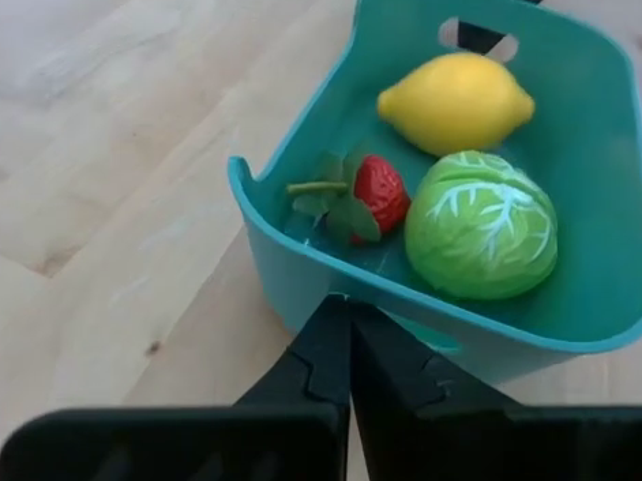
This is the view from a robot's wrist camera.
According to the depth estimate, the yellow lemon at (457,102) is 17.2 centimeters from the camera.
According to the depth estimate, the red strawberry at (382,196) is 15.3 centimeters from the camera.
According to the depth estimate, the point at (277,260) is 10.4 centimeters from the camera.
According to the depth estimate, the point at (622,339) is 9.2 centimeters from the camera.
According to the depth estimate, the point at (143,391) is 13.0 centimeters from the camera.
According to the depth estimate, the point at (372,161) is 15.7 centimeters from the camera.
